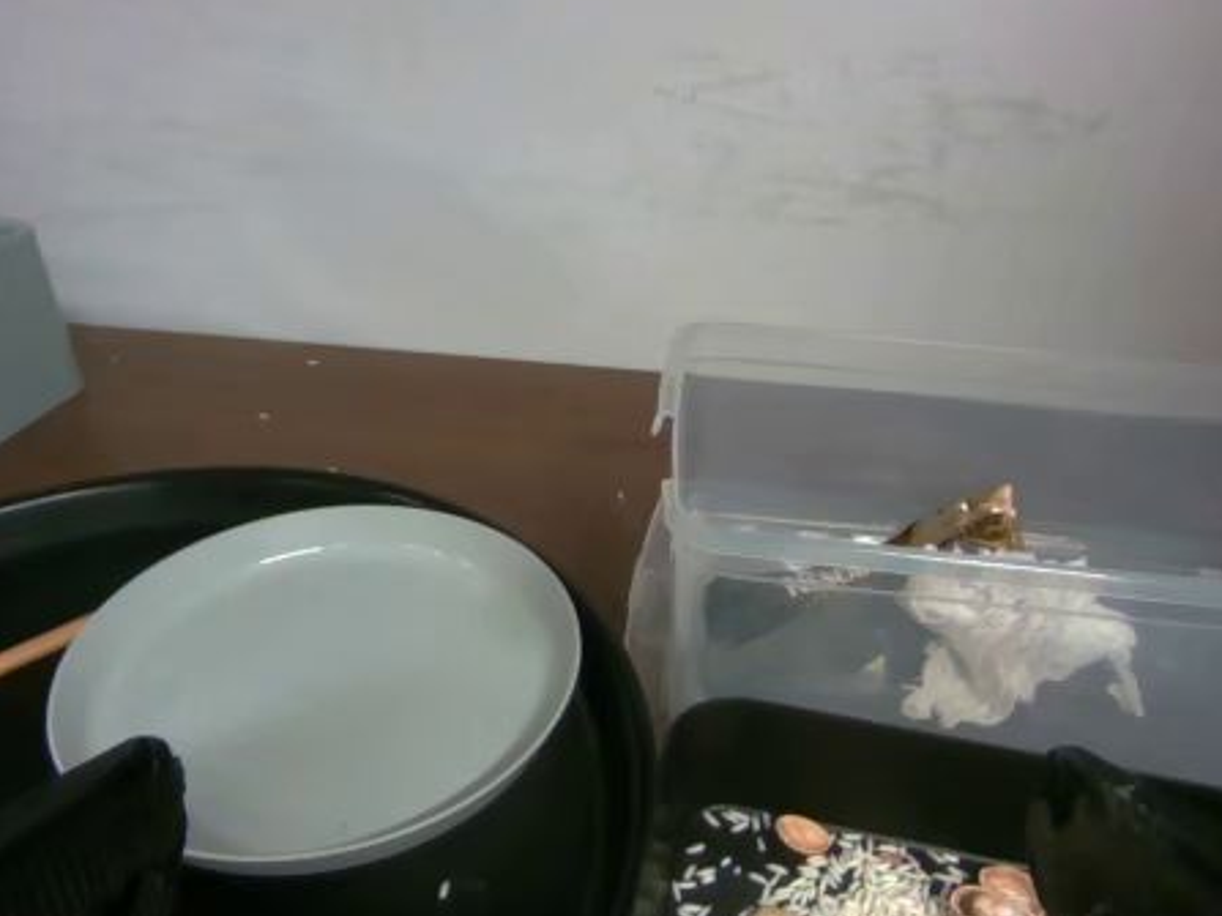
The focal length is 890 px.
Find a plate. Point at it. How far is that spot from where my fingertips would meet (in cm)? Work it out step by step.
Where the fingertips would meet: pixel (599, 787), depth ≈ 9.5 cm
Plate: pixel (340, 652), depth ≈ 34.8 cm
Forward = object depth − fingertip depth = 34.8 − 9.5 = 25.3 cm
Right of the fingertips ≈ -10.2 cm
Down from the fingertips ≈ 4.0 cm
Total distance = √(forward² + right² + down²) = √(25.3² + (-10.2)² + 4.0²) = 27.6 cm
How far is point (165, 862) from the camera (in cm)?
9.1
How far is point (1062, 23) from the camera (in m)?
0.487
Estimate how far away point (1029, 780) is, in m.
0.272
